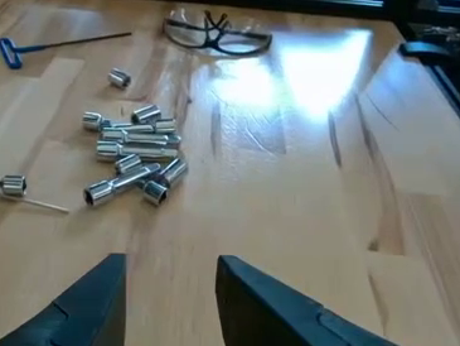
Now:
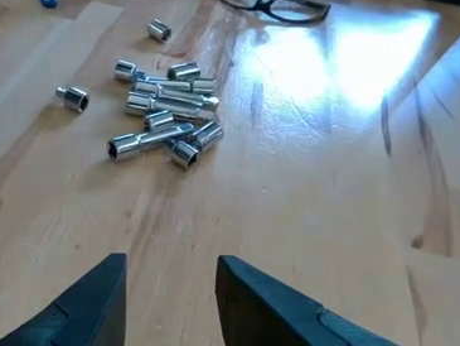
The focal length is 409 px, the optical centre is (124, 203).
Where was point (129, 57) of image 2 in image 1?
[94, 107]
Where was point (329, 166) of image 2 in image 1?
[287, 185]
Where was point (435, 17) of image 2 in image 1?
[368, 34]
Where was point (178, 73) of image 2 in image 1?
[141, 117]
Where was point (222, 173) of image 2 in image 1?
[191, 205]
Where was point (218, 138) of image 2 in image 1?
[184, 173]
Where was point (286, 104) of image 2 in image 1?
[243, 132]
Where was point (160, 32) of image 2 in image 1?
[120, 79]
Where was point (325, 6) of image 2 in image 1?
[268, 36]
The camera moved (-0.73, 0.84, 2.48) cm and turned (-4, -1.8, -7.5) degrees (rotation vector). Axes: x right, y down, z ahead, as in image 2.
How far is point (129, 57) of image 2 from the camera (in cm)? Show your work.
Match in image 1: (94, 107)
Lens distortion: small
Without the rotation = (94, 107) rotated by (4, 1.8, 7.5) degrees = (121, 74)
Shift in y = 74 - 57 = 17 px
Pixels from centre = 74 - 203 = -129 px
Depth = (focal length · move down - pixels from centre · move ahead) / shift = (409 · 0.84 - (-129) · 2.48) / 17 = (343.56 - (-319.92)) / 17 = 663.48 / 17 = 39.0 cm
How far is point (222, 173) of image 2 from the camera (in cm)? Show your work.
Match in image 1: (191, 205)
Lens distortion: small
Without the rotation = (191, 205) rotated by (4, 1.8, 7.5) degrees = (205, 186)
Shift in x = 205 - 222 = -17 px
Pixels from centre = 205 - 124 = 81 px
Depth = (focal length · move right - pixels from centre · move ahead) / shift = (409 · (-0.73) - 81 · 2.48) / (-17) = (-298.57 - 200.88) / (-17) = -499.45 / (-17) = 29.4 cm
